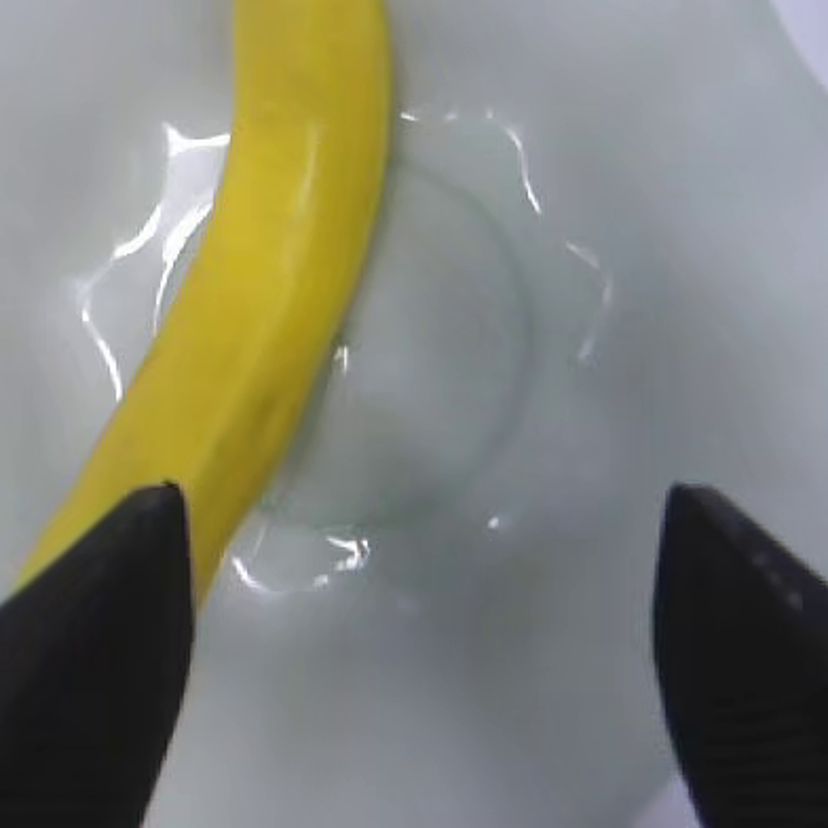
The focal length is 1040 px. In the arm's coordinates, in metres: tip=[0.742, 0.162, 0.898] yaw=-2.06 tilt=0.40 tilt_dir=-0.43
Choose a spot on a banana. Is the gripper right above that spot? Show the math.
Banana: at (208, 417)
Where the gripper would land: (424, 449)
Error right in the picture ≈ -0.042 m
Error up in the picture ≈ 0.011 m
Picture right, in the arm's axes = (cos(yaw), sin(yaw)) = (cos(-2.06), sin(-2.06)) = (-0.470, -0.883)
Picture up, in the arm's axes = (-sin(yaw), cos(yaw)) = (0.883, -0.470)
Move = error right × picture right + error up × picture up = -0.042 × (-0.470, -0.883) + 0.011 × (0.883, -0.470) = (0.029, 0.032) m
Goal = tip + move = (0.742, 0.162) + (0.029, 0.032) = (0.771, 0.194) m
Length of the move = √(0.029² + 0.032²) = 0.043 m
Lined up (within 0.02 m)? 0.043 ≥ 0.02, so no
